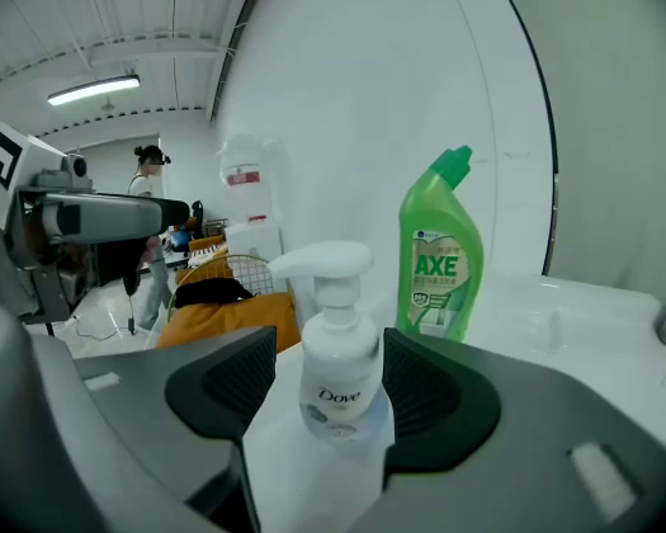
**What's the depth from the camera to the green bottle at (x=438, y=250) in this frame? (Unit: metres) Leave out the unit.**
0.164

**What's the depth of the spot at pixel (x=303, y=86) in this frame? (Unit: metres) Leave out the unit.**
0.541

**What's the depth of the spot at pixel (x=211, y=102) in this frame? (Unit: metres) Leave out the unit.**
2.082

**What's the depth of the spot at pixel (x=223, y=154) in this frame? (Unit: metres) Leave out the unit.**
0.812

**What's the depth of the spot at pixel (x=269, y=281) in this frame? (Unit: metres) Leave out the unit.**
0.897

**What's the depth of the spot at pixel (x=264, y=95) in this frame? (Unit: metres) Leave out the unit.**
0.817

